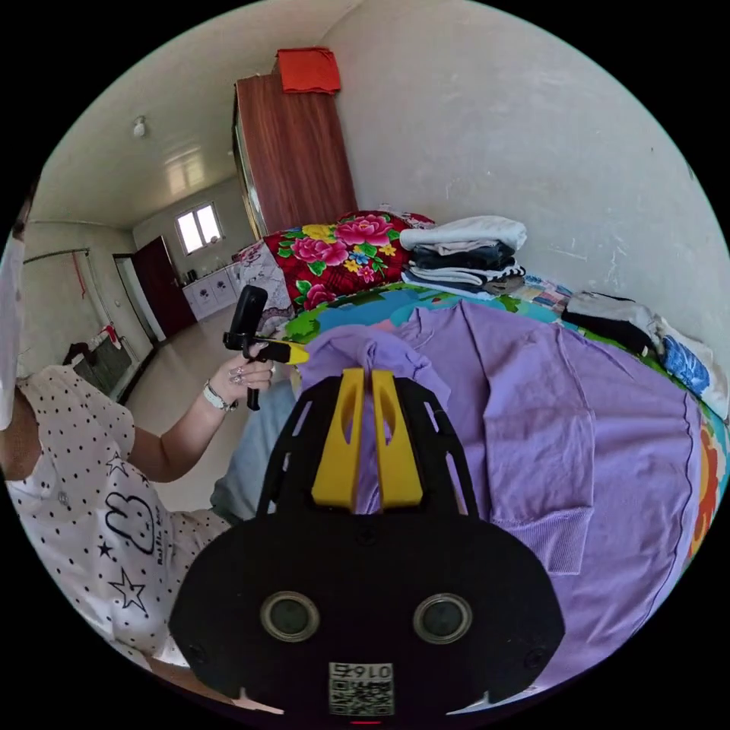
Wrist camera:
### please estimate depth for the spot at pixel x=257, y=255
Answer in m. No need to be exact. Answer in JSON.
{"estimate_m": 0.77}

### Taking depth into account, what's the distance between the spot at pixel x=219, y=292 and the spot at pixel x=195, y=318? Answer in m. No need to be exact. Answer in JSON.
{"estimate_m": 0.72}

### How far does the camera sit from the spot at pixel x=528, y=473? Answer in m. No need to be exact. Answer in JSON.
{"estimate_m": 0.17}

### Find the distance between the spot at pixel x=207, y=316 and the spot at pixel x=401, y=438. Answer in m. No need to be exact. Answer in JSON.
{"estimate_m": 4.75}

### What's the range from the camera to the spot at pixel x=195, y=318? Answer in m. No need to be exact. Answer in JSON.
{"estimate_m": 3.32}

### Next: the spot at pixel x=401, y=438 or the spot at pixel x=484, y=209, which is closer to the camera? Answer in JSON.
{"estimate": "spot at pixel x=401, y=438"}

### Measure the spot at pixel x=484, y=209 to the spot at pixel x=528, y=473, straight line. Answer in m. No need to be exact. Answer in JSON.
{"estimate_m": 1.03}

